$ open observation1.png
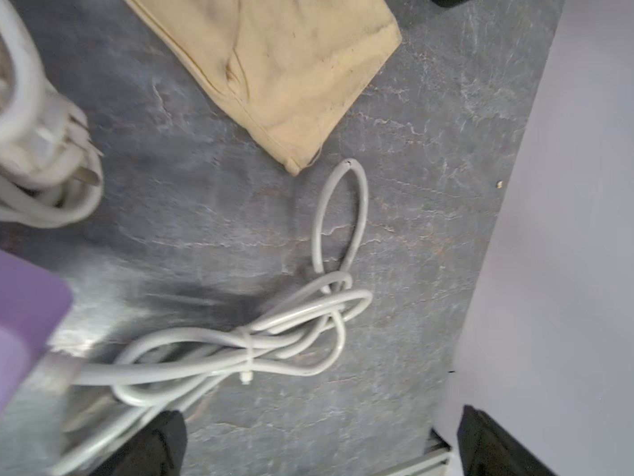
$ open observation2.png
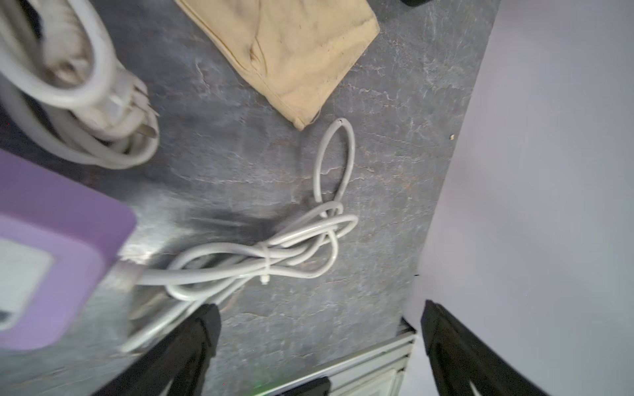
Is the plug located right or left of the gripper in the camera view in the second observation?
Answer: left
